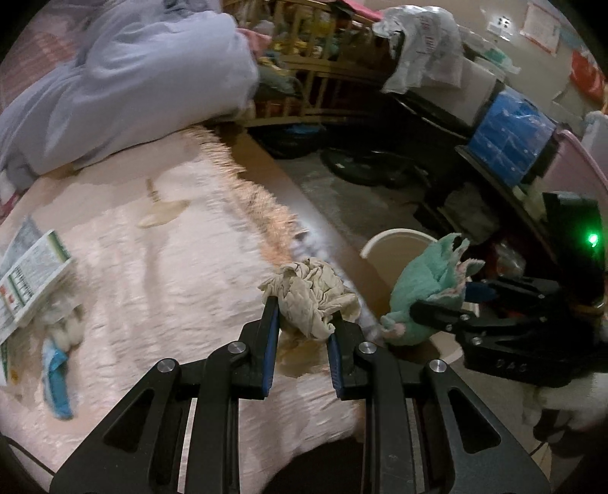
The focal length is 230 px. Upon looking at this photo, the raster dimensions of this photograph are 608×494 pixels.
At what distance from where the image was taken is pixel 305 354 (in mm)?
105

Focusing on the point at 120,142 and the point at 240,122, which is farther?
the point at 240,122

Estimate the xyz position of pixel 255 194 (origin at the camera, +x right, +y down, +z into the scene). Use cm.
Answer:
(-5.1, -6.0, 25.6)

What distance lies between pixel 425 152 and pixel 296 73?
0.833m

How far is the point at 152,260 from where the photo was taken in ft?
0.669

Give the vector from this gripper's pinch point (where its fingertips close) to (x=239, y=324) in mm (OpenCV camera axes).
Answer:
(-50, 28, 50)

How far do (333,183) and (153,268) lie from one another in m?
0.998

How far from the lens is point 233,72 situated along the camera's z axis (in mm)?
266

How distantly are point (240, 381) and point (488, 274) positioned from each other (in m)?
1.089

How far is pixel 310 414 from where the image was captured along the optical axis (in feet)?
0.489

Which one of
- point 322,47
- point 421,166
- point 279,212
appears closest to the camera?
point 279,212

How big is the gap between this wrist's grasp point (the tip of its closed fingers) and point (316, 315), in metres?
0.039

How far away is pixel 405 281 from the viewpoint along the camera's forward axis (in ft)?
0.585

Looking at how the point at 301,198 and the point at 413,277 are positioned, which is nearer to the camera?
the point at 413,277

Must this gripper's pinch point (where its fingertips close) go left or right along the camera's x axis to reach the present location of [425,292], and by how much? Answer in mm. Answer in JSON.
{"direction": "right", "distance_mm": 94}

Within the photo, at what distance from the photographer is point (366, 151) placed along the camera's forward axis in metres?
1.245

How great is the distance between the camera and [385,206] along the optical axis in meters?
1.071

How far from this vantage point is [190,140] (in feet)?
0.967

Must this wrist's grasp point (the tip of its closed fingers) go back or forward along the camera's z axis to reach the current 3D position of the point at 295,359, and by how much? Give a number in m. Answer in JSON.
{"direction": "back", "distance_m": 0.024}

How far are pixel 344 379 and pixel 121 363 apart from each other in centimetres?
19.2

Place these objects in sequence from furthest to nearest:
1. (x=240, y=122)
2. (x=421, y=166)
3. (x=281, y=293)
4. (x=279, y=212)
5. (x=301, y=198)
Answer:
(x=421, y=166)
(x=240, y=122)
(x=301, y=198)
(x=279, y=212)
(x=281, y=293)

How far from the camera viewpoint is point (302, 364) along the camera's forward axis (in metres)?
0.107

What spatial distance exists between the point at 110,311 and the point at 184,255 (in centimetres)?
10.0

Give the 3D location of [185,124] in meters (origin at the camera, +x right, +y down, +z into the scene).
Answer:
(-0.176, -0.189, 0.290)

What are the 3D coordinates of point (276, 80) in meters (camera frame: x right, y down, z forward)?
(-0.054, -0.365, 0.413)

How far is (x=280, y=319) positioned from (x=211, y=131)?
0.341 m

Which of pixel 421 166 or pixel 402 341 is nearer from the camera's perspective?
pixel 402 341
